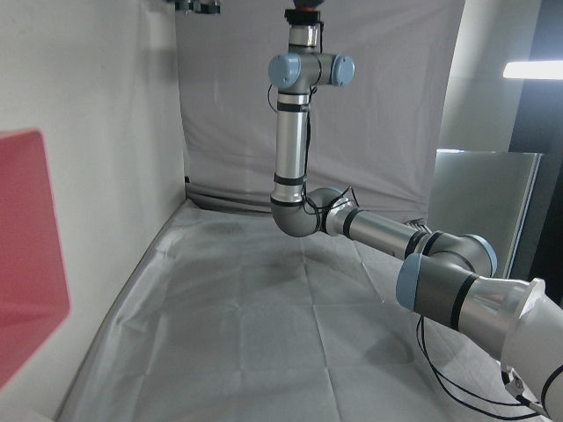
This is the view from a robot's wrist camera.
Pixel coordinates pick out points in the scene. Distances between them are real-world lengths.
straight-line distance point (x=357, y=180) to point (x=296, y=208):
50.9 centimeters.
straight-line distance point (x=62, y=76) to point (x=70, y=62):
4.3 centimeters.
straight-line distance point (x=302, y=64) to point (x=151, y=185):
54.2 centimeters.
